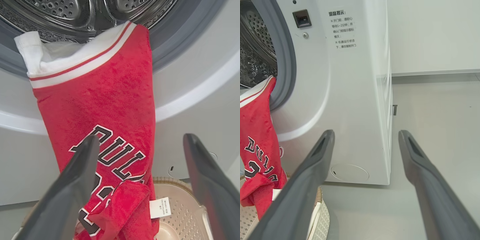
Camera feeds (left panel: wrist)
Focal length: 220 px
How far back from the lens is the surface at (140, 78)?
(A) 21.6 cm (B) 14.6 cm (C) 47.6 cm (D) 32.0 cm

(A)

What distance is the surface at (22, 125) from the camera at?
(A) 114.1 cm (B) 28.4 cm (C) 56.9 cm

(B)

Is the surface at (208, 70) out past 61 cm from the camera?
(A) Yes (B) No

(B)

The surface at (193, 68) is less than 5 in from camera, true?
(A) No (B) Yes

(A)

